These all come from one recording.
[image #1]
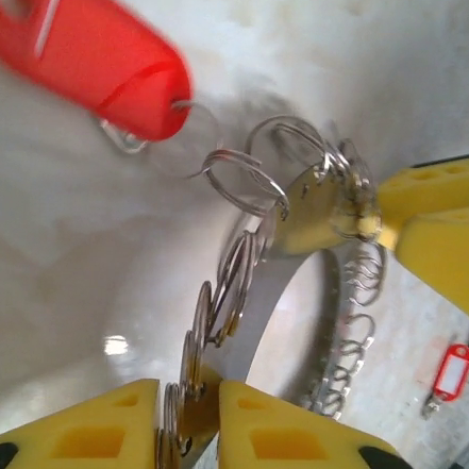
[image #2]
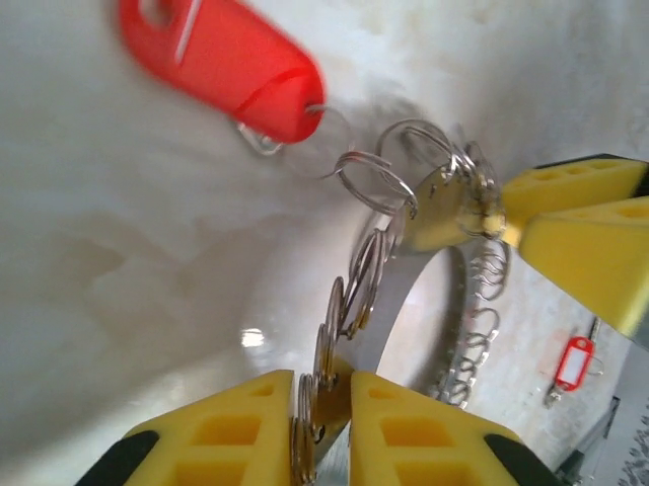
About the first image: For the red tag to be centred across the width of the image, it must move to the left.
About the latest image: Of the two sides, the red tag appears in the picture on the right.
